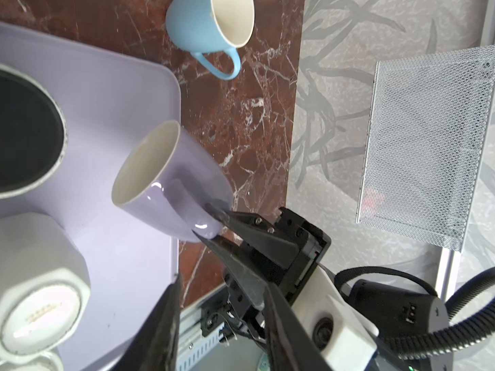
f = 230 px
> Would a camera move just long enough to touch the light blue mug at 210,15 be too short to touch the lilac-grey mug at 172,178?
no
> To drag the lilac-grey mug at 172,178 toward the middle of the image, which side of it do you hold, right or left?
right
